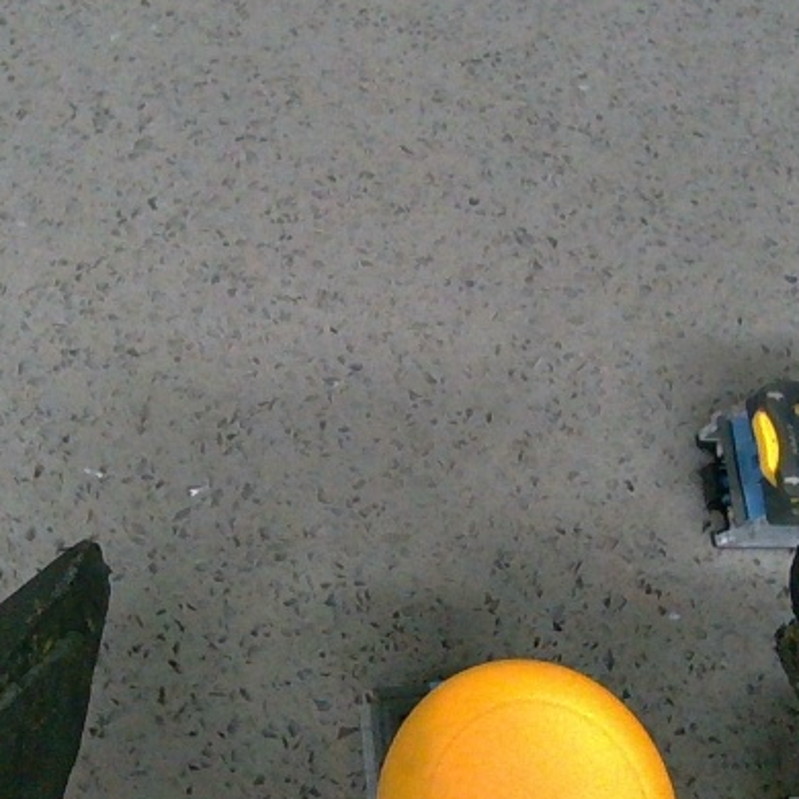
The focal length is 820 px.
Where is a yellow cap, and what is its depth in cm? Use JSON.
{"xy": [527, 771], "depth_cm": 9.4}
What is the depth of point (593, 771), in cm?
9.5
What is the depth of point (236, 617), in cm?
17.6
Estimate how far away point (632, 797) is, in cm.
9.4
